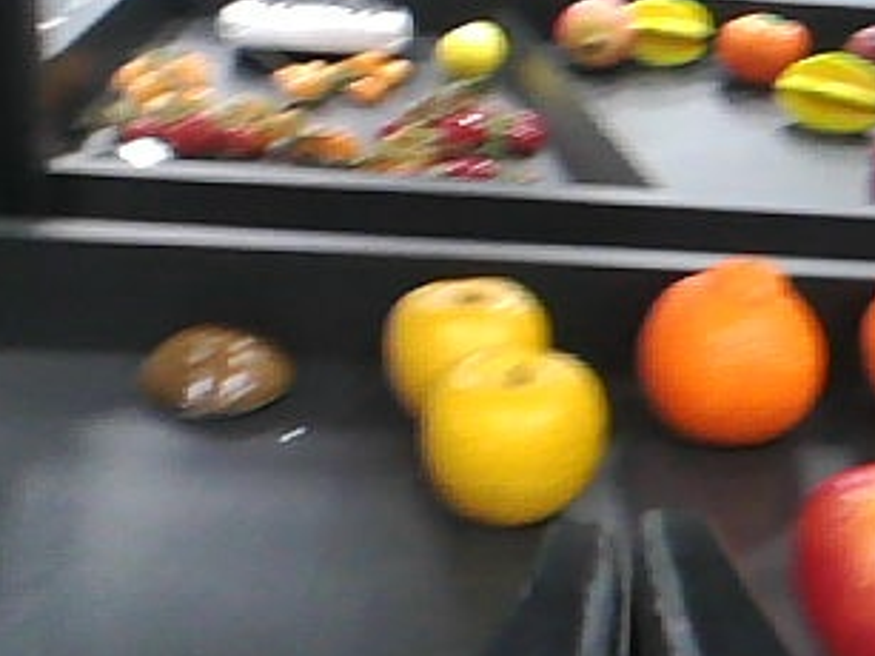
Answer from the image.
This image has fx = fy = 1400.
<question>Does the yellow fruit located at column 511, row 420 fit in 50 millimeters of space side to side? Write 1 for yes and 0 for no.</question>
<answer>0</answer>
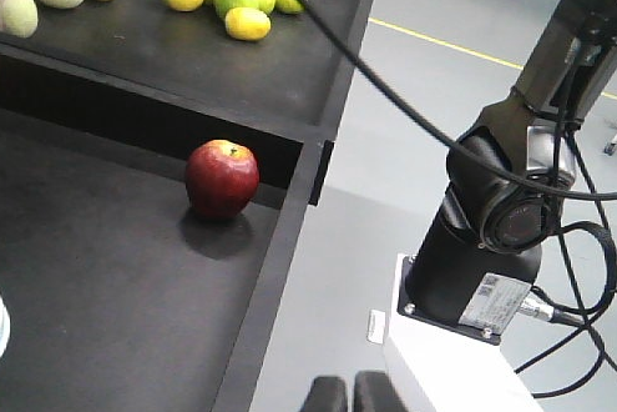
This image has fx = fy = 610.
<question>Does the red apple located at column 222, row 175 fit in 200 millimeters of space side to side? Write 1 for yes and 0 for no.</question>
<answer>1</answer>
